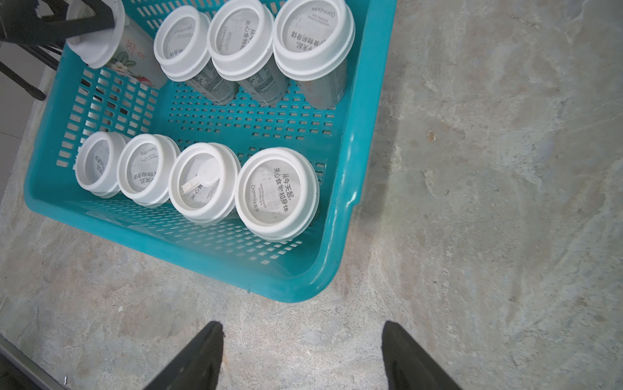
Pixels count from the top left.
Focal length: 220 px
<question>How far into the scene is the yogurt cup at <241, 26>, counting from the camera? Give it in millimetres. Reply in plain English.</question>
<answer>The distance from the camera to the yogurt cup at <241, 26> is 217mm.</answer>
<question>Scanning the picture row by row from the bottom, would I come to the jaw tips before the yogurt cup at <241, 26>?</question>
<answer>Yes.</answer>
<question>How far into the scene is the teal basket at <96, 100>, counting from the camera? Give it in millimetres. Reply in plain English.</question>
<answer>The distance from the camera to the teal basket at <96, 100> is 281mm.</answer>
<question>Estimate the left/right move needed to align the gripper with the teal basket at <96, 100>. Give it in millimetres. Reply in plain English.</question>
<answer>Relative to the jaws, the side-to-side position of the teal basket at <96, 100> is 268mm left.</answer>
